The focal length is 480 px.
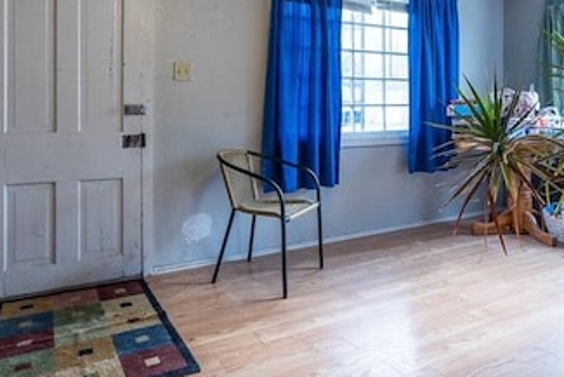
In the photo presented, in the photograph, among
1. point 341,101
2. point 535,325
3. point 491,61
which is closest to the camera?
point 535,325

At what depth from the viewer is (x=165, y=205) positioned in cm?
305

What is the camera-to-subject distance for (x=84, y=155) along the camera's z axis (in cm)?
275

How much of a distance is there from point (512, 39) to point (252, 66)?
8.85ft

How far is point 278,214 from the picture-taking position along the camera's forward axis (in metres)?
2.68

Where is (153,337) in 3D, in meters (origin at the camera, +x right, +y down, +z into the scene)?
(-0.56, 0.64, 2.27)

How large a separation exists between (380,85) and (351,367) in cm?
237

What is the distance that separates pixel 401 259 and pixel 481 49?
7.46ft

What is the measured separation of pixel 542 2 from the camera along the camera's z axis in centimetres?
398

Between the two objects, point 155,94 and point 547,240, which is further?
point 547,240

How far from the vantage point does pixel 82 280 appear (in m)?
2.87

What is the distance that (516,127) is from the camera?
1410mm

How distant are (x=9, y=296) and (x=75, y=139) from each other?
2.85 feet

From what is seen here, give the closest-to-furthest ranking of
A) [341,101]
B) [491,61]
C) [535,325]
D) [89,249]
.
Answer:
1. [535,325]
2. [89,249]
3. [341,101]
4. [491,61]

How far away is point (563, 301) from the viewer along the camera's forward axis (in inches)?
101

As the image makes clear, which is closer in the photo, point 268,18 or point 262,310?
point 262,310

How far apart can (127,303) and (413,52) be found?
269 cm

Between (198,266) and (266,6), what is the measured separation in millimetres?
1763

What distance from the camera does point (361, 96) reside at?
3687mm

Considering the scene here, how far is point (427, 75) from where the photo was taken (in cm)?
372

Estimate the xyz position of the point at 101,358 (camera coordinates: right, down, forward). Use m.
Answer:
(-0.72, 0.67, 2.10)

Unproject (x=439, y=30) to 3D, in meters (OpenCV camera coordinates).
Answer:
(1.31, -1.30, 3.76)

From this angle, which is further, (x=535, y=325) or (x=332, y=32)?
(x=332, y=32)
